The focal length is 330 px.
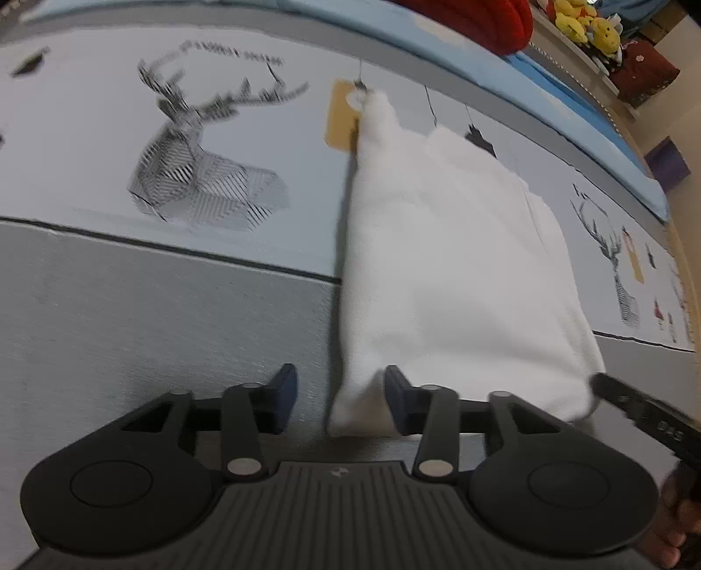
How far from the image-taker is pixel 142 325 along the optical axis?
17.4 cm

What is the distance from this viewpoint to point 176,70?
9.67 inches

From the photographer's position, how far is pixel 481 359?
7.19 inches

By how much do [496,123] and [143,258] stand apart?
485mm

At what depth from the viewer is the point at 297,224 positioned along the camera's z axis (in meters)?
0.232

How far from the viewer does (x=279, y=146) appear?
251mm

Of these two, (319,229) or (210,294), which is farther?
(319,229)

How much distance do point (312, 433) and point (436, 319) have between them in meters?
0.101

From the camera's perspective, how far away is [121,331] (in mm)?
168

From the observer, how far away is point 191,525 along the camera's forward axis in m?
0.040

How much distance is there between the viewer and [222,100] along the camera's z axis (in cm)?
24.9

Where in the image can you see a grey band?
(153, 316)

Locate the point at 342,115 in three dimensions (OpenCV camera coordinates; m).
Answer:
(0.000, -0.179, 0.290)

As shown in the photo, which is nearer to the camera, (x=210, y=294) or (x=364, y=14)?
(x=210, y=294)

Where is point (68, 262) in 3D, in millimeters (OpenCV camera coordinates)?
(-188, -22, 164)

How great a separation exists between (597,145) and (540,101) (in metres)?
0.218

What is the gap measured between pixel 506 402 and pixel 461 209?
6.22 inches

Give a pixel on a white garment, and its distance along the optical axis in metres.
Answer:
(446, 272), 0.186 metres

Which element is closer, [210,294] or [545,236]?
[210,294]
